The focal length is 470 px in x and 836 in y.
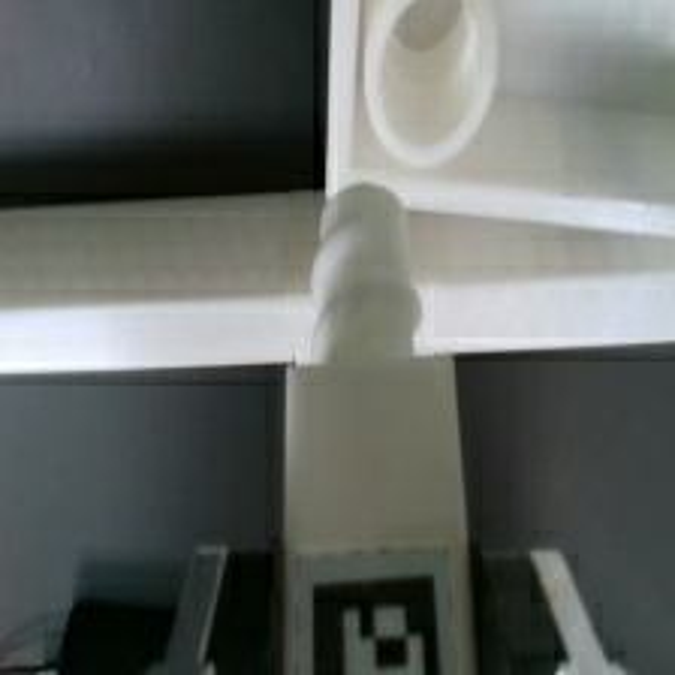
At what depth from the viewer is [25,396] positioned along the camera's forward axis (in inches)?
9.42

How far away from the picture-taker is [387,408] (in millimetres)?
79

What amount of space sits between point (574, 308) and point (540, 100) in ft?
0.13

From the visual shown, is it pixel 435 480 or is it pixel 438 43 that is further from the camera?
pixel 438 43

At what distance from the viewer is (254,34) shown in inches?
5.90

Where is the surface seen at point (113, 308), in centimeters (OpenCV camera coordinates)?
(-7.8, -0.4, 16.2)

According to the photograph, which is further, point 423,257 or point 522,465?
point 522,465

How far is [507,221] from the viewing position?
0.16m

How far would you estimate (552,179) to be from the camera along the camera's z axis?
0.469 ft

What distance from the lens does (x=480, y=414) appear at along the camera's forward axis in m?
0.24

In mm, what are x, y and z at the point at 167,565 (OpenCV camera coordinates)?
(-119, 89, 325)

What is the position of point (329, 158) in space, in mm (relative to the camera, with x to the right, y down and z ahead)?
(-4, -28, 137)

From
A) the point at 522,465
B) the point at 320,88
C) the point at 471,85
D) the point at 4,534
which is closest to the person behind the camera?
the point at 471,85

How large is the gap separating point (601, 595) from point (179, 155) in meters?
0.32

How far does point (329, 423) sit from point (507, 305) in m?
0.10

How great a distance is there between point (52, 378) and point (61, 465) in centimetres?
4.9

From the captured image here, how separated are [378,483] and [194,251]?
11.3 centimetres

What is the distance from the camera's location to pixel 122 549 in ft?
1.03

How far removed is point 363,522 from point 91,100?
0.454 ft

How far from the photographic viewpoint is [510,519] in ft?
0.93

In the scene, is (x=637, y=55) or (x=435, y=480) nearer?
(x=435, y=480)

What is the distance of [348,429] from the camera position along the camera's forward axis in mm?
78

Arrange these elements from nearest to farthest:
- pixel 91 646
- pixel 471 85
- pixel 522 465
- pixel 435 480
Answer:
pixel 435 480 → pixel 471 85 → pixel 522 465 → pixel 91 646
